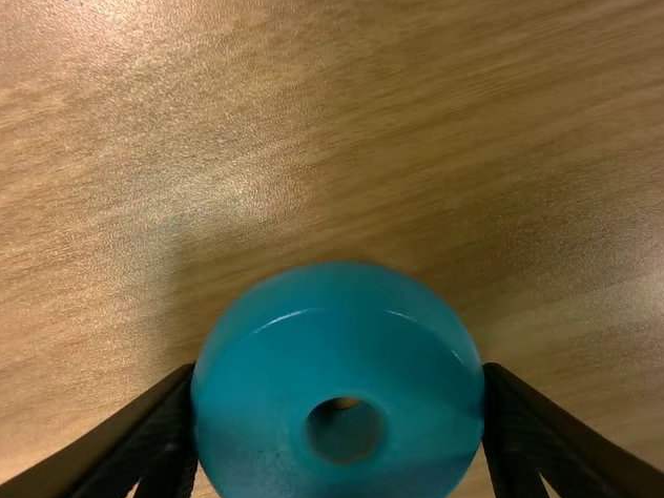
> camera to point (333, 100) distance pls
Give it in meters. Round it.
0.08 meters
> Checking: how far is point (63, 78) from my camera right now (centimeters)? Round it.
8 centimeters
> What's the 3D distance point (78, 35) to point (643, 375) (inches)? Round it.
6 inches
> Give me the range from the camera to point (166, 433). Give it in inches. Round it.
3 inches
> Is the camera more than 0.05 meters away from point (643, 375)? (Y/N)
Y
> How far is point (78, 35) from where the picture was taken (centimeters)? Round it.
8 centimeters
